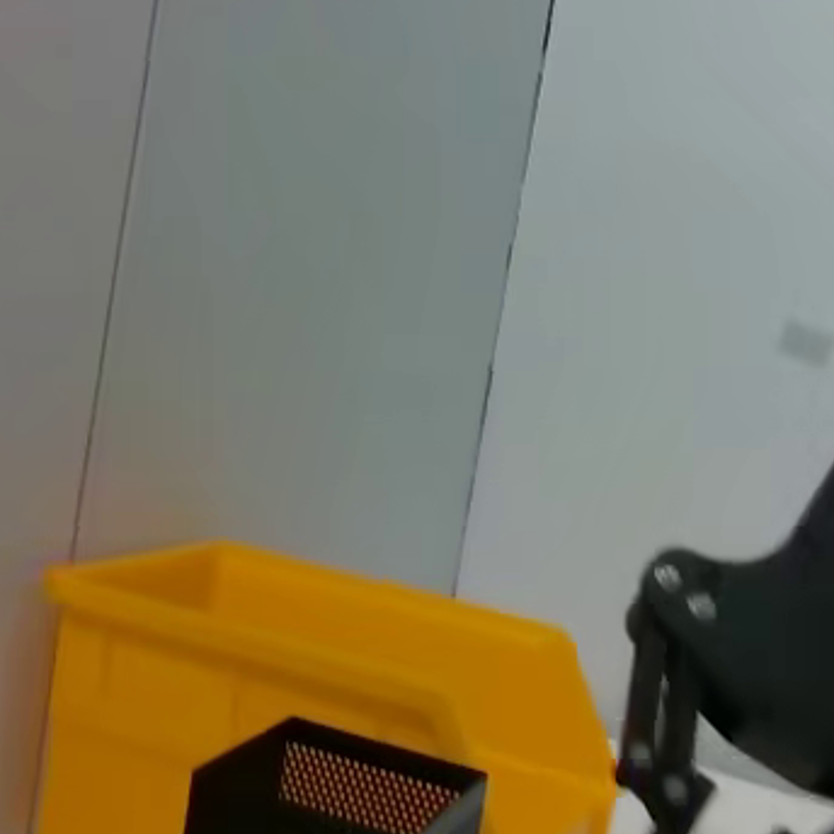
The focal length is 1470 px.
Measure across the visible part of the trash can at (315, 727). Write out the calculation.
True span: about 23.7 cm
Edge pixels: (49, 719), (604, 736)
Span in the image = sqrt((604 - 49)^2 + (736 - 719)^2) = 555 px
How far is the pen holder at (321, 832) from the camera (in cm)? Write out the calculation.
True span: about 9.3 cm
Edge pixels: (187, 815), (481, 815)
Span in the image = 481 - 187 = 294 px
Depth = focal length * true span / span in the image = 1470 * 9.3 / 294 = 46.5 cm
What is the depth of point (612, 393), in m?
0.964
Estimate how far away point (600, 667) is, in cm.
96.3
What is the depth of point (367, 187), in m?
0.812
